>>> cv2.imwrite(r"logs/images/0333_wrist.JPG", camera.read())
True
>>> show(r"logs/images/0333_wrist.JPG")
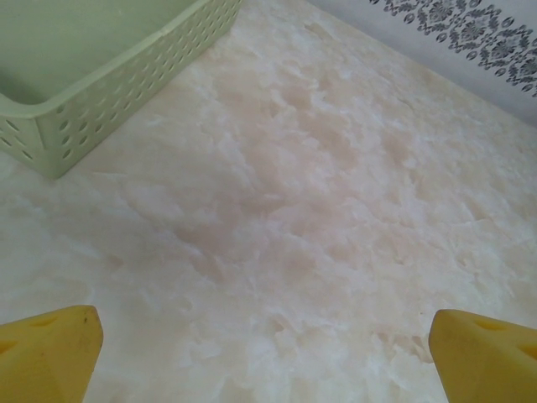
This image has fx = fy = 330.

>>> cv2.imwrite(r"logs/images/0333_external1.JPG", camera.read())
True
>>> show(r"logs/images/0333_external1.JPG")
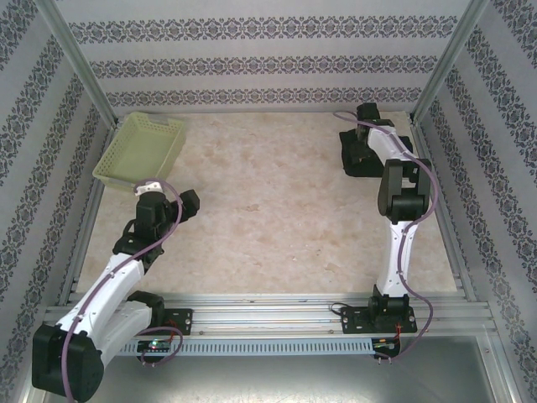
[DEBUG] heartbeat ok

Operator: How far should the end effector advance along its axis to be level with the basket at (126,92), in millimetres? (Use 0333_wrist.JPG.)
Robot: 170 mm
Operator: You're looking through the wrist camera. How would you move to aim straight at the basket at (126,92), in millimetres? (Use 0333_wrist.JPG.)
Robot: 97 mm to the left / 41 mm up
